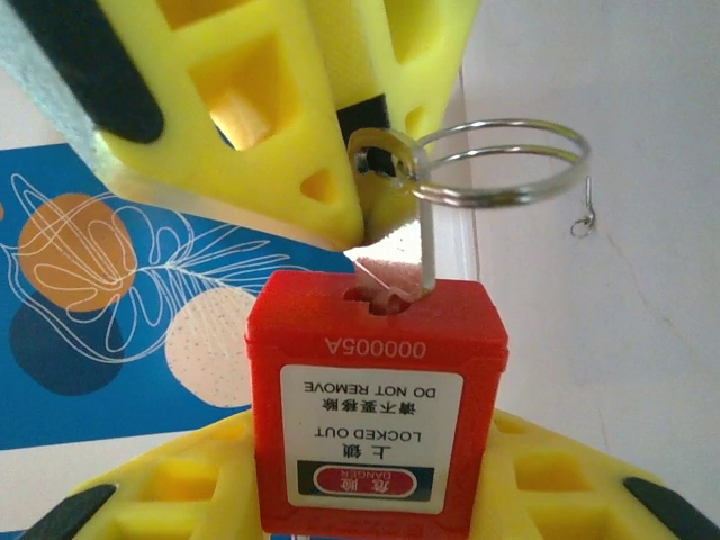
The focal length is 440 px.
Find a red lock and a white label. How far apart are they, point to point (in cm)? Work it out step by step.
Red lock: pixel (374, 405), depth ≈ 6.7 cm
White label: pixel (368, 432), depth ≈ 6.9 cm
Offset across the image ≈ 0.5 cm
Depth offset = 6.9 - 6.7 = 0.2 cm
Distance = √(offset across the image² + depth offset²) = √(0.5² + 0.2²) = 0.5 cm
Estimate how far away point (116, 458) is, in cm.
63.6
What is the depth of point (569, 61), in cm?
29.6
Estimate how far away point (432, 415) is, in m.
0.07
